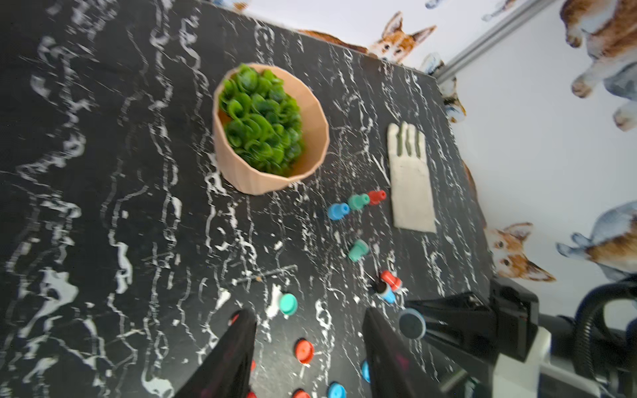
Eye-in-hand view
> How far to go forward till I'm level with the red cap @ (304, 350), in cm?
12.7 cm.
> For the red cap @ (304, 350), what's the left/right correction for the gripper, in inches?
0.4 in left.
